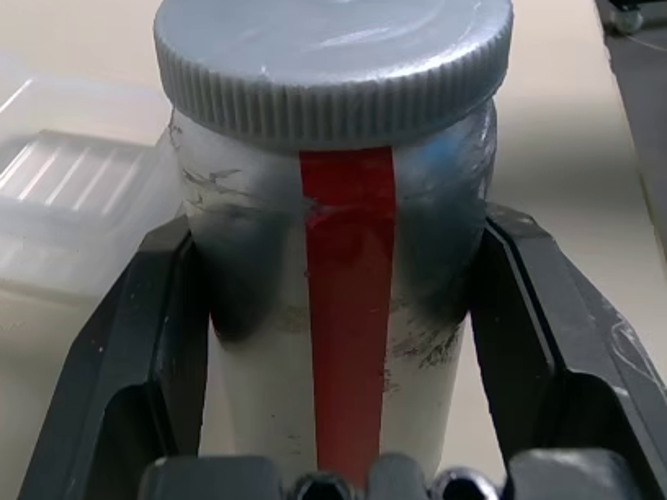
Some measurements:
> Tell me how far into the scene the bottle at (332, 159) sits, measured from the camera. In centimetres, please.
Approx. 8.2 cm
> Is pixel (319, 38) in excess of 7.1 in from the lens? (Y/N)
N
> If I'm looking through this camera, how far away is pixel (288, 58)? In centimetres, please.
Approx. 7.9 cm
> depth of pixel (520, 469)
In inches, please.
Approx. 2.6 in
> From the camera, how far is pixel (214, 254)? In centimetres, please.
Approx. 10.0 cm
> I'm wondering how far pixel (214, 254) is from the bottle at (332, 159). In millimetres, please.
Approx. 29 mm
